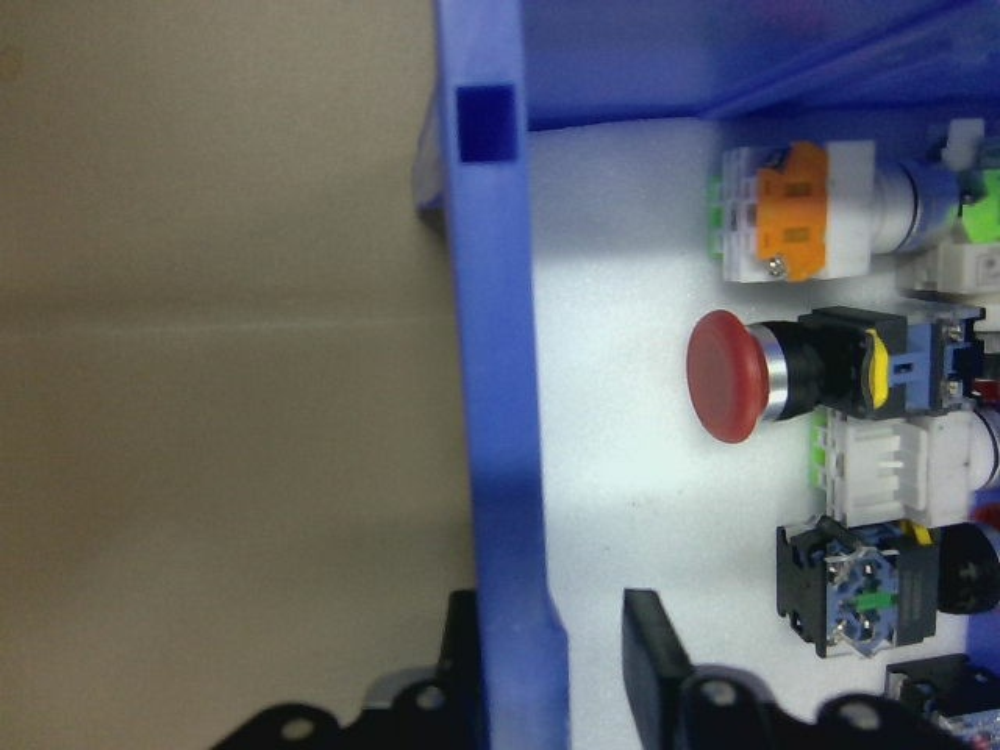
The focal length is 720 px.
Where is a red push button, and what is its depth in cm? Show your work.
Location: (735, 377)
Edges: (728, 311), (728, 442)
Apparent span = 442 - 311 = 131 px
Physical span ≈ 3.8 cm
Depth = focal length * physical span / apparent span = 720 * 3.8 / 131 = 20.9 cm
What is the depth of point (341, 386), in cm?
23.6
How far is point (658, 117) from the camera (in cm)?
21.2
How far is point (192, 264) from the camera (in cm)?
22.5
